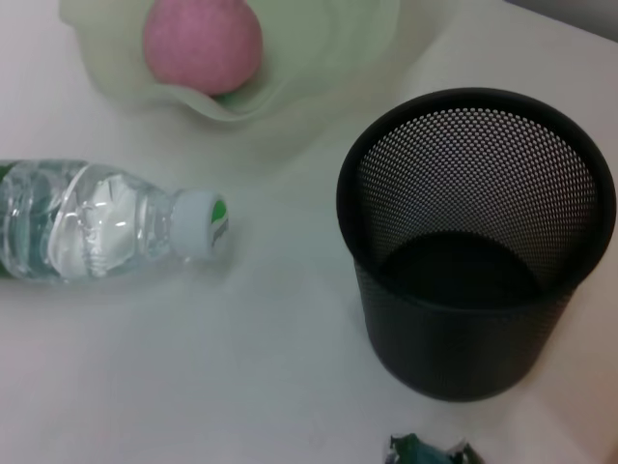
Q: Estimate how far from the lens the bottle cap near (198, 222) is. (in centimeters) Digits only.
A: 26.3
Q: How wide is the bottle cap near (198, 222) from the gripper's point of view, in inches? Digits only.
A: 1.1
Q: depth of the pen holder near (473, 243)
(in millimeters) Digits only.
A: 276
